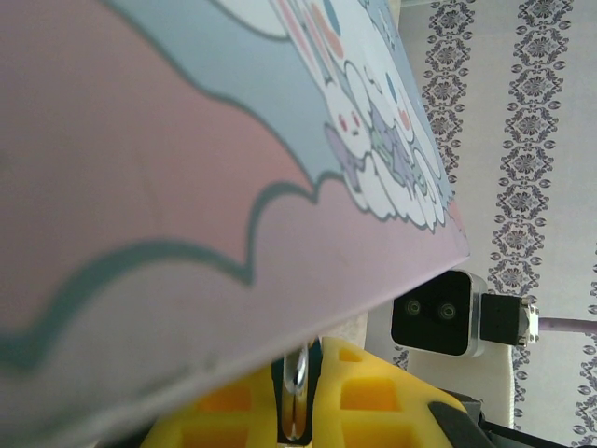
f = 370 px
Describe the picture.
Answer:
A close-up view shows a pastel surface with cartoon characters above a yellow gripper part, with a black and silver device and a patterned wall behind.
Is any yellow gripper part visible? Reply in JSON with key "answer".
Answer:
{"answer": "yes"}
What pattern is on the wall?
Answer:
Dark ornate damask-like stripes
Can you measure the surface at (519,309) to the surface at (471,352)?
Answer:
It comes to 0.030 meters.
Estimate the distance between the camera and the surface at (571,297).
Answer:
I'd estimate 0.537 meters.
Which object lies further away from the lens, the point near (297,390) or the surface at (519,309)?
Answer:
The surface at (519,309), it's more distant.
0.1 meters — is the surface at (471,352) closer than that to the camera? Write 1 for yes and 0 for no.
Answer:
0
